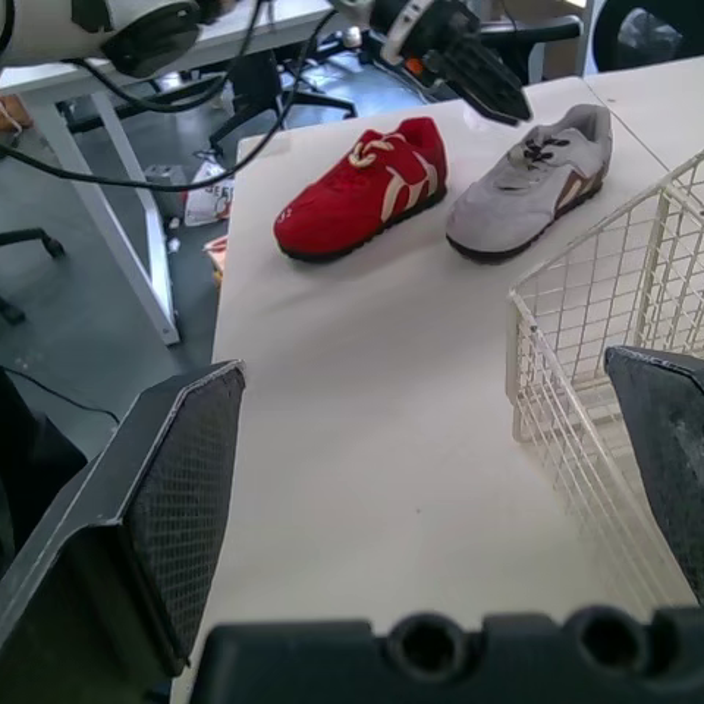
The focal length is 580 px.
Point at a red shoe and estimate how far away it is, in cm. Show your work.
Pixel: (389, 179)
Endpoints: (277, 237), (442, 144)
Size in the image = √((442 − 277)² + (237 − 144)²) = 189 px
Real size ≈ 15.7 cm
Depth = focal length × real size ÷ size in the image = 580 × 15.7 ÷ 189 = 48.2 cm
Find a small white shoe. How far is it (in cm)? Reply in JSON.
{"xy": [552, 172], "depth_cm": 43.5}
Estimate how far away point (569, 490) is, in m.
0.301
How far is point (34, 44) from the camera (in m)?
0.327
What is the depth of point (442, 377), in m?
0.367
